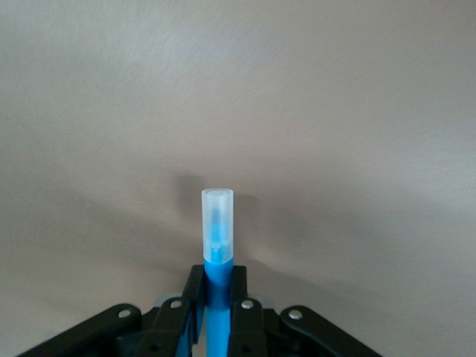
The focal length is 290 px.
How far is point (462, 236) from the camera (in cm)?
17.2
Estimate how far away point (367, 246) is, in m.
0.17
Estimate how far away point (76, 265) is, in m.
0.18
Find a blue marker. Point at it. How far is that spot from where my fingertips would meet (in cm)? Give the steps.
Where the fingertips would meet: pixel (220, 284), depth ≈ 16.4 cm
Blue marker: pixel (217, 200), depth ≈ 14.1 cm
Ahead = object depth − fingertip depth = 14.1 − 16.4 = -2.3 cm
Right of the fingertips ≈ 0.0 cm
Down from the fingertips ≈ -5.0 cm
Straight-line distance = √(ahead² + right² + down²) = √((-2.3)² + 0.0² + (-5.0)²) = 5.5 cm
